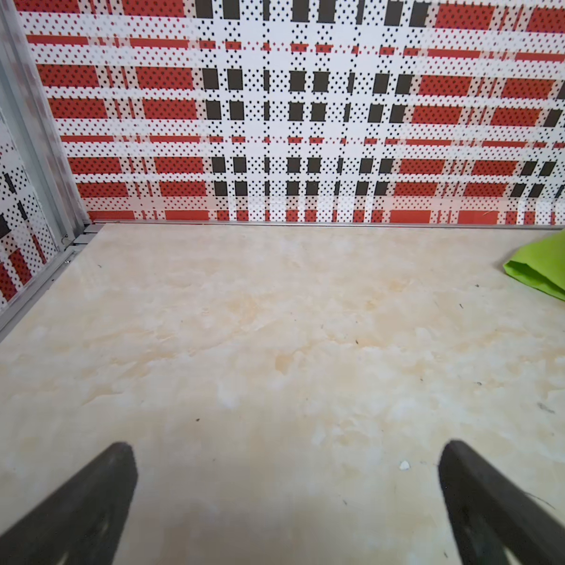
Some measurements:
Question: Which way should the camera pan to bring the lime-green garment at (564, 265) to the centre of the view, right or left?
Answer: Right

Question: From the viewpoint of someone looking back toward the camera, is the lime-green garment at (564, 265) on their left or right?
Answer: Left

